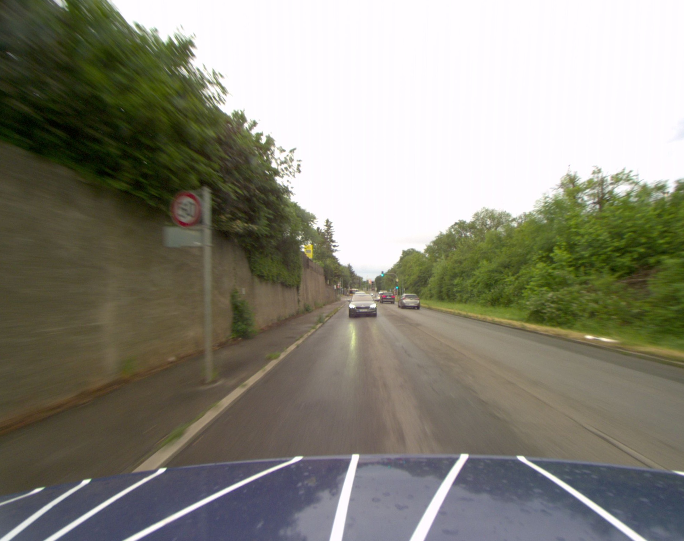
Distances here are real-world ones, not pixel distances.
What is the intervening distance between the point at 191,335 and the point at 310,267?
20.5 m

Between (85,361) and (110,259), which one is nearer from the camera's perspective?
(85,361)

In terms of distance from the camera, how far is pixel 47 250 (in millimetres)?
4543

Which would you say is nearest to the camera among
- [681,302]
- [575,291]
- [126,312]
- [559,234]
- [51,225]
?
[51,225]

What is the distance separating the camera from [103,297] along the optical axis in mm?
5365

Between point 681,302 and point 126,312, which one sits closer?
point 126,312

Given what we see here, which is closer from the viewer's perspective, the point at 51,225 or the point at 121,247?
the point at 51,225

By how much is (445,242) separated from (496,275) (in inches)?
1414

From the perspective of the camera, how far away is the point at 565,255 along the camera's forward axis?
15.3 meters

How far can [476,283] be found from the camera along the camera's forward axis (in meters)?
29.6

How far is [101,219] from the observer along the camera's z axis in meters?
5.56

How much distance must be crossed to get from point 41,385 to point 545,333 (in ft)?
43.7

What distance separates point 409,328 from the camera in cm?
1325

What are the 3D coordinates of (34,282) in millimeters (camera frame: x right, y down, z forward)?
(-3897, 166, 4296)

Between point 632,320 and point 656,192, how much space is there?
521 inches

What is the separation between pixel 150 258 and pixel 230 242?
163 inches

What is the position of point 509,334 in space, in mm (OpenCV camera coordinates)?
(6283, 2415, 11624)

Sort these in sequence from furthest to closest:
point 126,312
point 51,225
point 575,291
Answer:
point 575,291
point 126,312
point 51,225

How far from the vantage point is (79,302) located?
16.1 feet

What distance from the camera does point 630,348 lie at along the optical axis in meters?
8.00

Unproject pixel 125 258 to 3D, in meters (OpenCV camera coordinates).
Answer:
(-3.84, -0.18, 5.97)

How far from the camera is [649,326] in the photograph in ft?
31.8

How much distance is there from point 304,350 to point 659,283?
12877 mm
